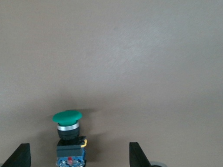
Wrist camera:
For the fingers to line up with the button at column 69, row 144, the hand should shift 1.6 centimeters left.
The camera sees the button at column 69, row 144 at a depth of 21.4 centimeters.
